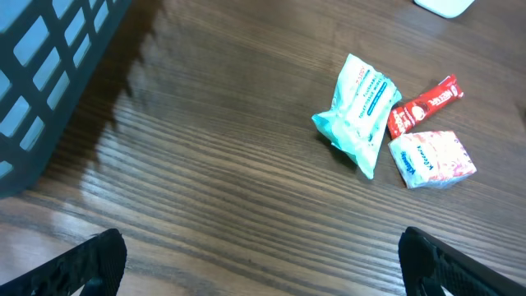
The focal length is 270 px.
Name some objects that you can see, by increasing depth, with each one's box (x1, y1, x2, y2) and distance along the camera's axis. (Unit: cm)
dark grey plastic basket: [0, 0, 131, 197], 15.3 cm
light blue candy packet: [312, 54, 402, 179], 26.0 cm
white pink candy packet: [389, 132, 477, 188], 26.9 cm
red candy wrapper: [387, 75, 464, 139], 30.6 cm

